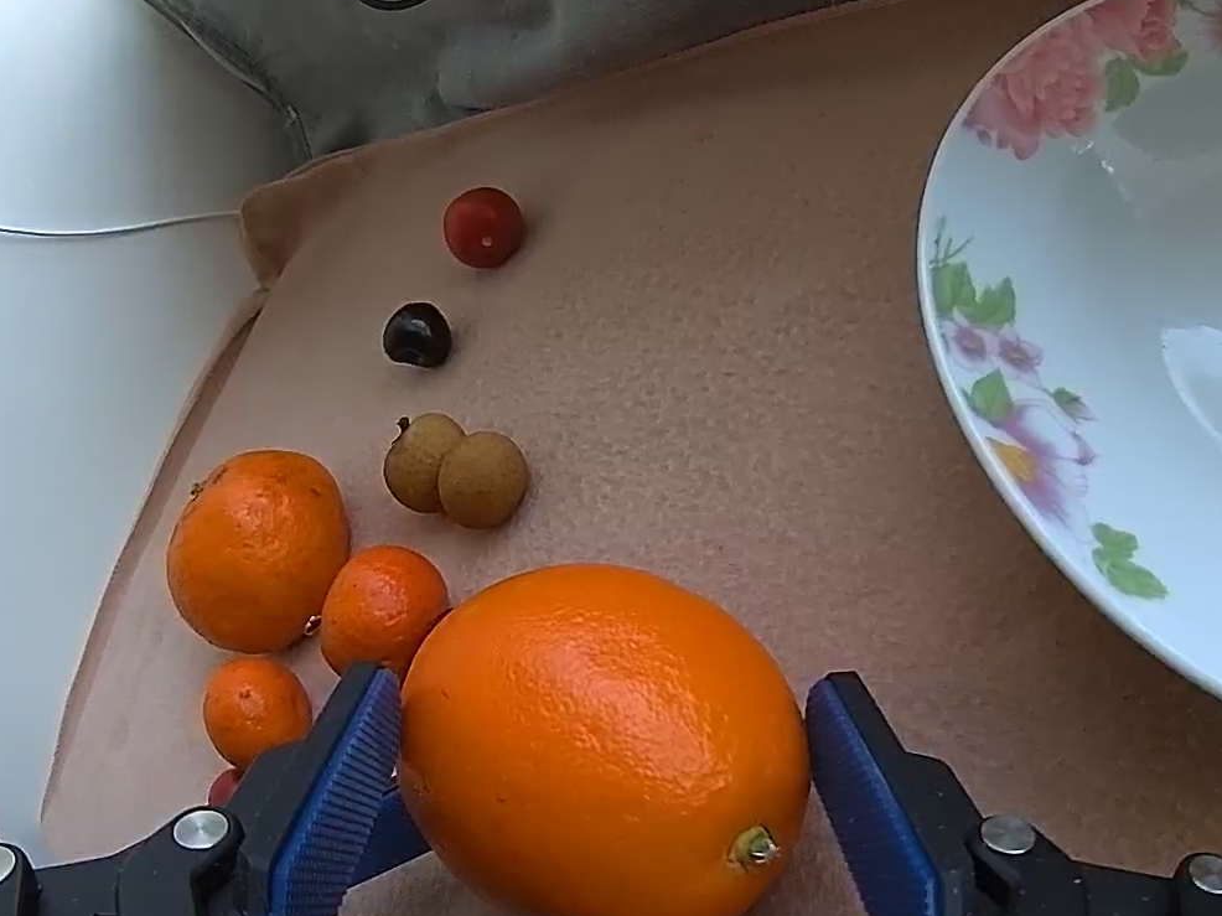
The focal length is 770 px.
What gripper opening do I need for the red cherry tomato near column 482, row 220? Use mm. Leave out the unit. 31
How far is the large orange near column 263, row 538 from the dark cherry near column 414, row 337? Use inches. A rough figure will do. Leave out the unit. 4
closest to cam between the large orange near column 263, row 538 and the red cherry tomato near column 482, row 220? large orange
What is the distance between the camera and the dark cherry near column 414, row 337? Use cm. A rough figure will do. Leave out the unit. 27
